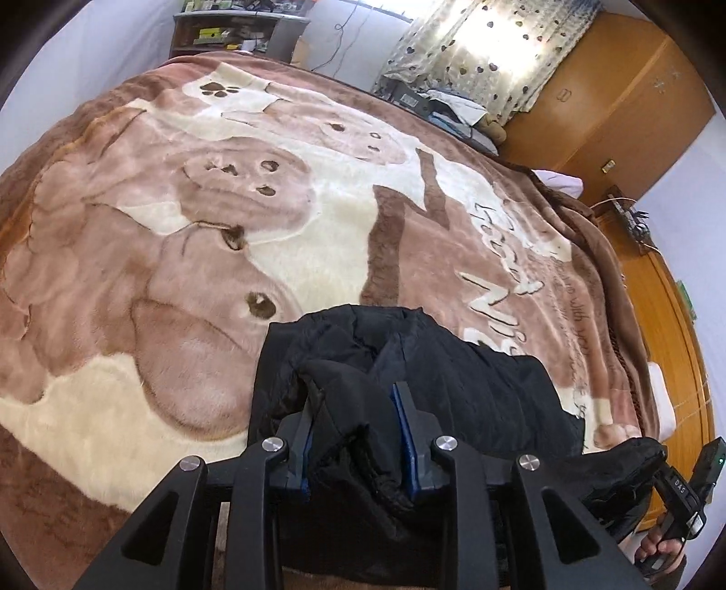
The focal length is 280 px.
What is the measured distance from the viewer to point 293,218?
391 millimetres

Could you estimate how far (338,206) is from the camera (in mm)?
443

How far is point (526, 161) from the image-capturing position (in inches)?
45.12

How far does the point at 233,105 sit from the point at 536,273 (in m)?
0.897

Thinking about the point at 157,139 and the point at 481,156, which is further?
the point at 481,156

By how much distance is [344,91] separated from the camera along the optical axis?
0.754 metres

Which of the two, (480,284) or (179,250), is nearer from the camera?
(179,250)

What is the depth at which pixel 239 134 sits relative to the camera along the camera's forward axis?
0.435 metres

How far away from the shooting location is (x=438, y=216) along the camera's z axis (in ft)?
1.837

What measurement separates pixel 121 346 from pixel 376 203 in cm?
45.9

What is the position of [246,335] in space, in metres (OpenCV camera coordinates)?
(-0.129, 0.021, 0.300)

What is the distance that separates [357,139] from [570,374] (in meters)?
0.767

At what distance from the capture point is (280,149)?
460mm

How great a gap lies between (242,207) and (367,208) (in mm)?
213

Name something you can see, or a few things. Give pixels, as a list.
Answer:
- heart-print curtain [490,55]
- wooden wardrobe [613,105]
- black padded garment [477,377]

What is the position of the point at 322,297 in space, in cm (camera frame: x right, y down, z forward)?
(-4.8, -2.5, 36.2)

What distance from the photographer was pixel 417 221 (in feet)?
1.682

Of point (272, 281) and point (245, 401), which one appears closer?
point (245, 401)
